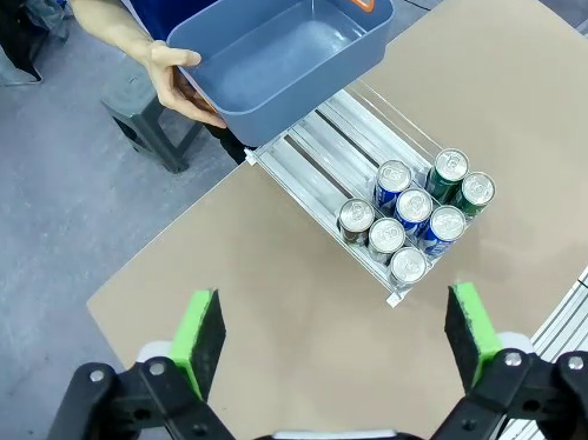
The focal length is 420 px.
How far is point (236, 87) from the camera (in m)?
0.61
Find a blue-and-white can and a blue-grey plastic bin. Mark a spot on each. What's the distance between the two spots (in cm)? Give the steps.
Blue-and-white can: at (413, 202), depth ≈ 59.3 cm
Blue-grey plastic bin: at (292, 35), depth ≈ 64.9 cm
Offset in the image plane ≈ 31.2 cm
Depth offset = 64.9 - 59.3 = 5.6 cm
Total distance = sqrt(offset in the image plane^2 + depth offset^2) = sqrt(31.2^2 + 5.6^2) = 31.7 cm
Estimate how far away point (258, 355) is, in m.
0.65
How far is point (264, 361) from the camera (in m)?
0.65
